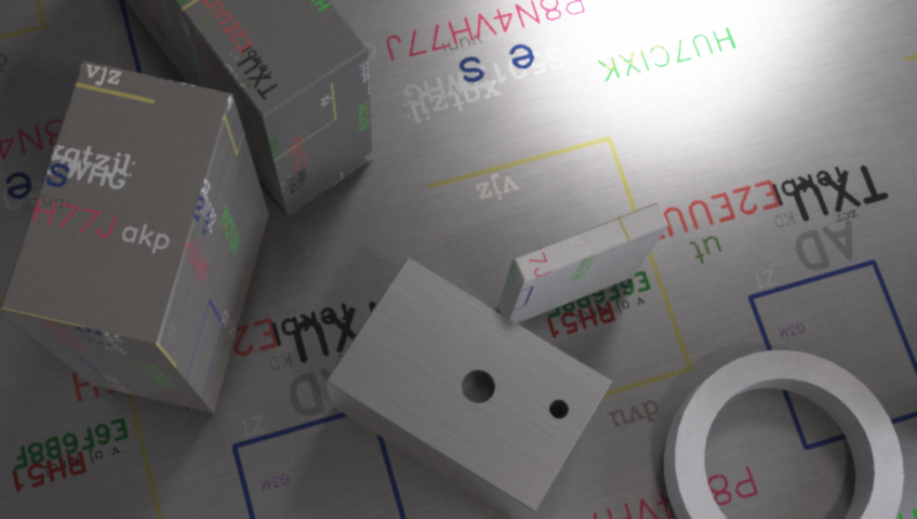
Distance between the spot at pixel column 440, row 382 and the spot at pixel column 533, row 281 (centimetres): 6 centimeters
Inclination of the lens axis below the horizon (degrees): 74°
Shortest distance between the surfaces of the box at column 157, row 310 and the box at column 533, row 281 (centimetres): 12 centimeters
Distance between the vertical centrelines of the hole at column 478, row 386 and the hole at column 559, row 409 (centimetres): 3 centimeters
